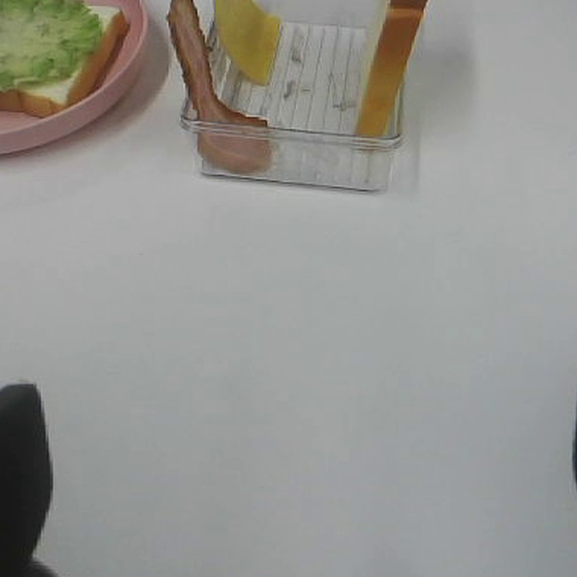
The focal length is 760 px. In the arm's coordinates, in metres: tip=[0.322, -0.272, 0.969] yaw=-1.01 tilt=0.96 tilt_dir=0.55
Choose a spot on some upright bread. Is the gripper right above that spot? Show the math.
Upright bread: at (400, 18)
Where the gripper would land: below the image
Error right in the image ≈ 0.064 m
Error up in the image ≈ 0.294 m
Image right, in the arm's axes = (cos(yaw), sin(yaw)) = (cos(-1.01), sin(-1.01)) = (0.532, -0.847)
Image up, in the arm's axes = (-sin(yaw), cos(yaw)) = (0.847, 0.532)
Move = error right · image right + error up · image up = 0.064 · (0.532, -0.847) + 0.294 · (0.847, 0.532) = (0.283, 0.102) m
New position = tip + move = (0.322, -0.272) + (0.283, 0.102) = (0.605, -0.170) m
Distance to move = √(0.283² + 0.102²) = 0.301 m
Lined up (within 0.02 m)? 0.301 ≥ 0.02, so no
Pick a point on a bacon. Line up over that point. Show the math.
Bacon: at (202, 90)
Where the gripper would land: below the image
Error right in the image ≈ -0.049 m
Error up in the image ≈ 0.283 m
Image right, in the arm's axes = (cos(yaw), sin(yaw)) = (cos(-1.01), sin(-1.01)) = (0.532, -0.847)
Image up, in the arm's axes = (-sin(yaw), cos(yaw)) = (0.847, 0.532)
Move = error right · image right + error up · image up = -0.049 · (0.532, -0.847) + 0.283 · (0.847, 0.532) = (0.214, 0.192) m
New position = tip + move = (0.322, -0.272) + (0.214, 0.192) = (0.536, -0.080) m
Distance to move = √(0.214² + 0.192²) = 0.288 m
Lined up before the move (within 0.02 m)? 0.288 ≥ 0.02, so no
